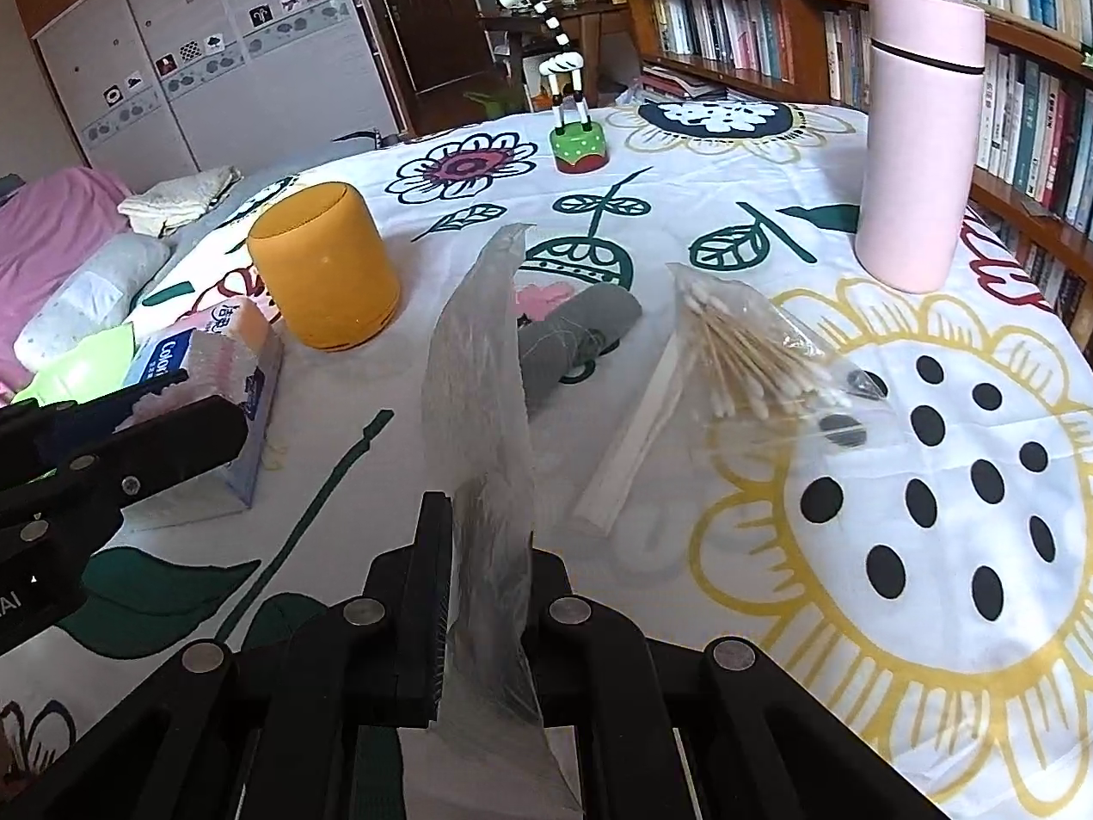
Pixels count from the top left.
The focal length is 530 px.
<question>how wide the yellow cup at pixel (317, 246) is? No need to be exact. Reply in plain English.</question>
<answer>The real width of the yellow cup at pixel (317, 246) is roughly 68 mm.</answer>
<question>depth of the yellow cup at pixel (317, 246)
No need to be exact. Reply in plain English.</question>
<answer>The yellow cup at pixel (317, 246) lies at roughly 256 mm from the camera.</answer>
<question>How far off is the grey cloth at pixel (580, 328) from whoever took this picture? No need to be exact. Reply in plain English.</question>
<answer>From the viewpoint of this photo, the grey cloth at pixel (580, 328) is 228 mm away.</answer>
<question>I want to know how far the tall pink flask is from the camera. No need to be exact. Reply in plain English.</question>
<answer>The range from the camera to the tall pink flask is 186 mm.</answer>
